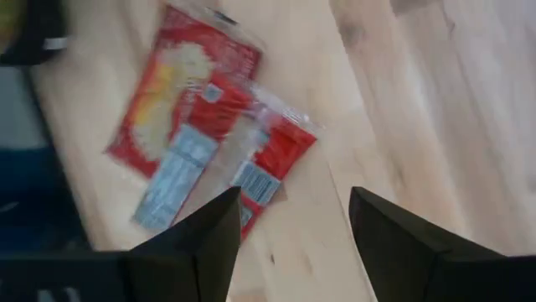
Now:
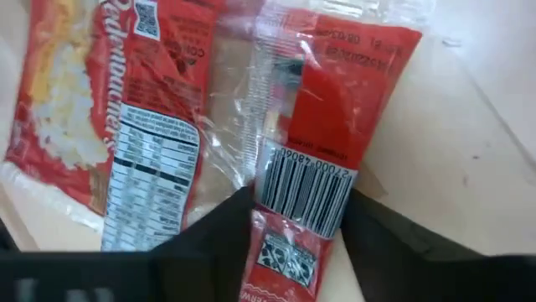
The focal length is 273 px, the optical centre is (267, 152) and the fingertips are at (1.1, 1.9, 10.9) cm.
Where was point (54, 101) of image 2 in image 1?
[148, 127]
